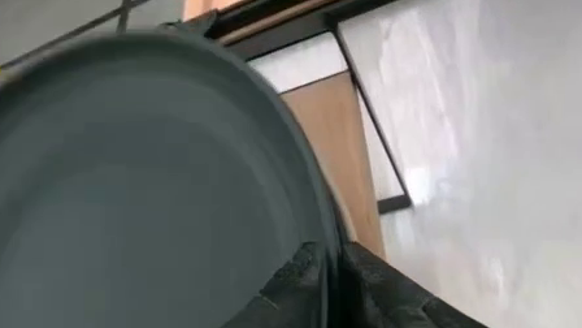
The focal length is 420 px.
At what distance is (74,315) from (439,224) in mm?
207

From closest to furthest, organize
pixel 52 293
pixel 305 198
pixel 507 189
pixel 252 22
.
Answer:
pixel 305 198, pixel 52 293, pixel 507 189, pixel 252 22

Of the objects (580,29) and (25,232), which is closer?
(25,232)

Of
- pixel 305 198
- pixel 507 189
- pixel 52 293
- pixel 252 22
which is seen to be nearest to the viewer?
pixel 305 198

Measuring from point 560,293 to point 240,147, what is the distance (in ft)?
0.641

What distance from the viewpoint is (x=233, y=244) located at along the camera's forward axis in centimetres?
12.8

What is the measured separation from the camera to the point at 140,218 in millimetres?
144

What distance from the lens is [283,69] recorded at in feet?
1.215

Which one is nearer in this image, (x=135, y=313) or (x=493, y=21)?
(x=135, y=313)

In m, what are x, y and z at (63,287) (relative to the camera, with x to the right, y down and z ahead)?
(-0.081, 0.044, 0.146)

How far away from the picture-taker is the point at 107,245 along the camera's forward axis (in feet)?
0.477

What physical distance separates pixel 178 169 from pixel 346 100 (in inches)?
2.50

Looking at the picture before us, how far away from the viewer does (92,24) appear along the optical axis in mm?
2159

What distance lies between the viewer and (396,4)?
0.351m

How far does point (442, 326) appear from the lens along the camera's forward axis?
62mm

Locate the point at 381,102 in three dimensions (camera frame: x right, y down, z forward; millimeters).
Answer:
(68, -46, 317)

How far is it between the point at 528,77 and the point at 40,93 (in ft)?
0.916

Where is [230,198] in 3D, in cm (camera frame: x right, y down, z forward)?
(-1.9, 1.1, 13.3)

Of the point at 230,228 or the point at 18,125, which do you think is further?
the point at 18,125

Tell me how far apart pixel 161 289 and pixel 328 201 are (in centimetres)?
6.4

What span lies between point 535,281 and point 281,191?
0.180 meters

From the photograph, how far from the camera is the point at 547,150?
0.830ft

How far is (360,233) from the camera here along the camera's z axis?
129 mm
